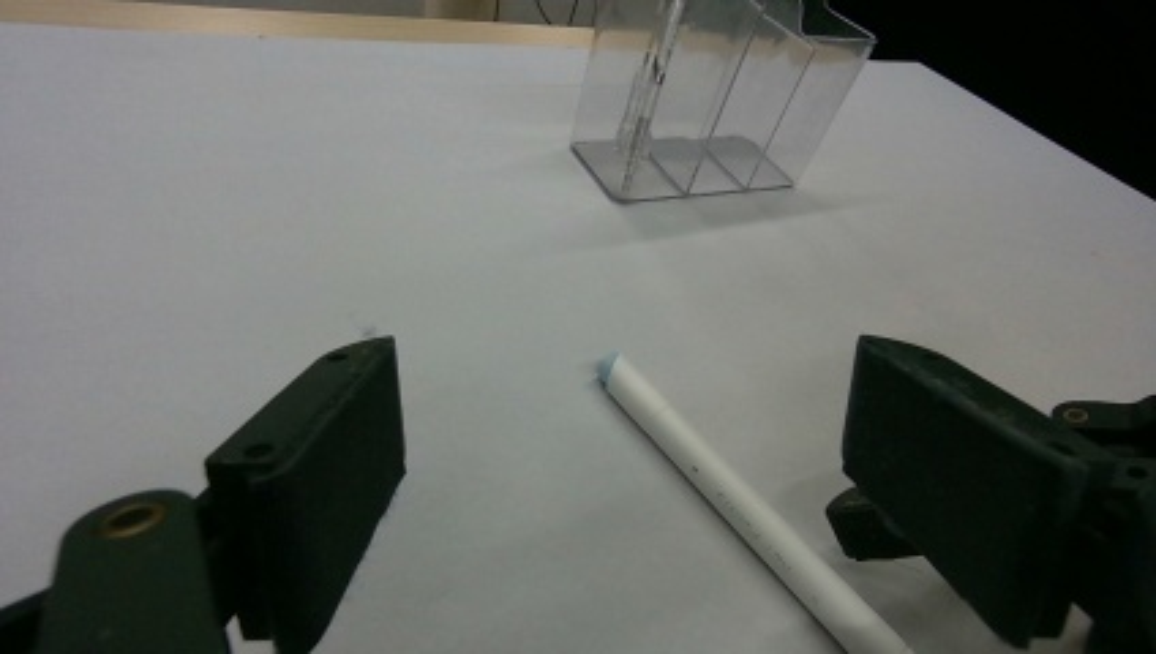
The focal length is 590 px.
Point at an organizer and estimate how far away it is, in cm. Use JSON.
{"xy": [721, 74], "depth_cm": 26.0}
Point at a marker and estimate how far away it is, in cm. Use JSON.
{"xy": [792, 568], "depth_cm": 16.5}
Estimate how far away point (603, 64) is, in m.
0.280
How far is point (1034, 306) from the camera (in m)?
0.312
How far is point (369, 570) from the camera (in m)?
0.147
